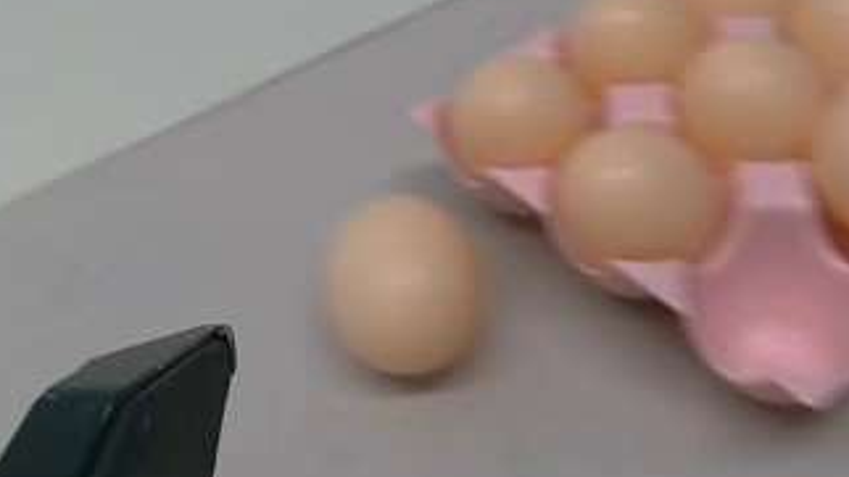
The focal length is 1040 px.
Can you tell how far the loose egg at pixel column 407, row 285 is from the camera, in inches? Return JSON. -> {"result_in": 9}
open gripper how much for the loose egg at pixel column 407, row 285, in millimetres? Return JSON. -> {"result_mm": 38}
